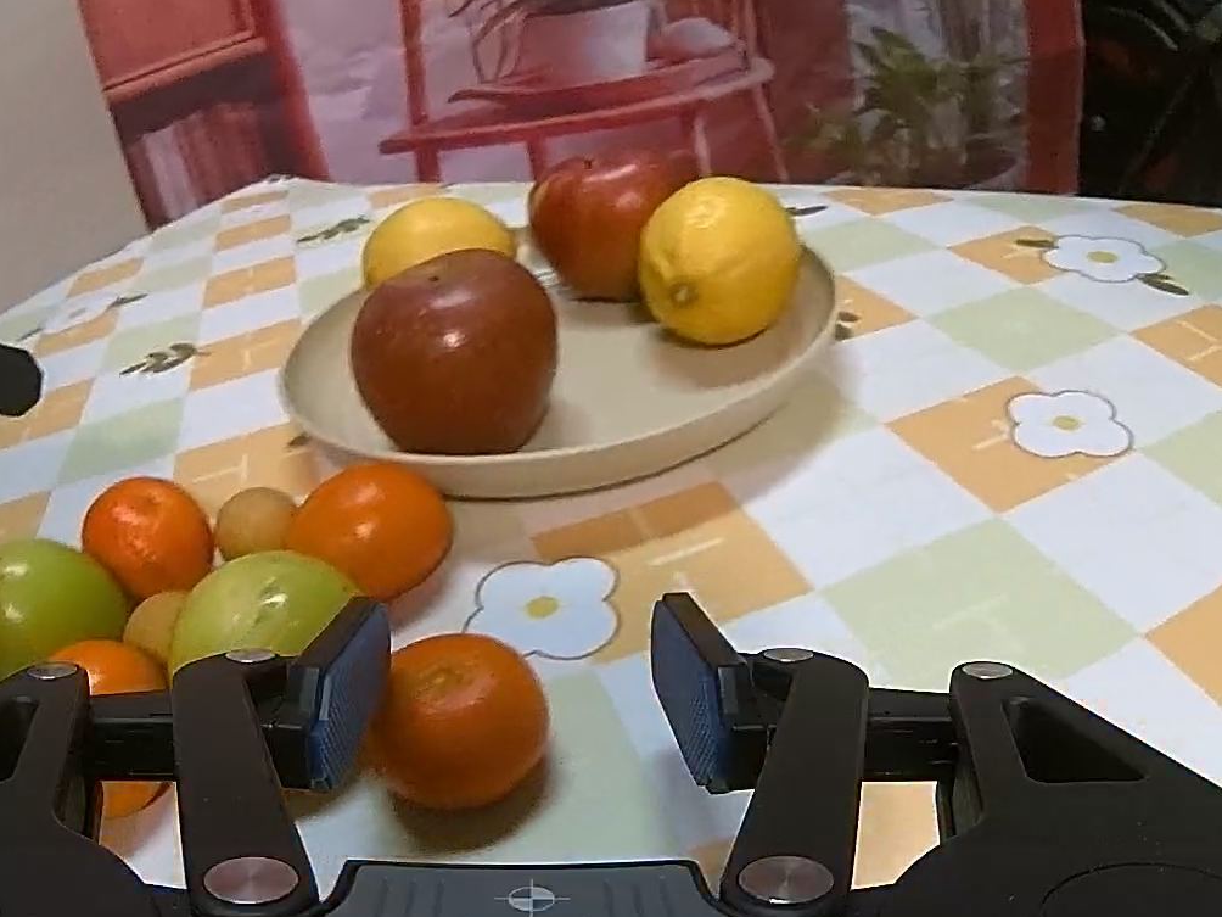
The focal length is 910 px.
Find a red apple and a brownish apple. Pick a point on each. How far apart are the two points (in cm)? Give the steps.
Red apple: pixel (593, 206), depth ≈ 33.3 cm
Brownish apple: pixel (450, 348), depth ≈ 24.6 cm
Difference across the image ≈ 7.4 cm
Depth difference = 33.3 − 24.6 = 8.7 cm
Straight-line distance = √(difference across the image² + depth difference²) = √(7.4² + 8.7²) = 11.4 cm
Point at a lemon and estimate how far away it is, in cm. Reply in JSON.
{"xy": [721, 245], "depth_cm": 28.3}
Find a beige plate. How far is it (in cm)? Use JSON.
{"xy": [646, 392], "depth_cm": 29.7}
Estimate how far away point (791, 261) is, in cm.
28.9
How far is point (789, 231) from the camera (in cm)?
29.1
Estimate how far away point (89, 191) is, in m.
1.173
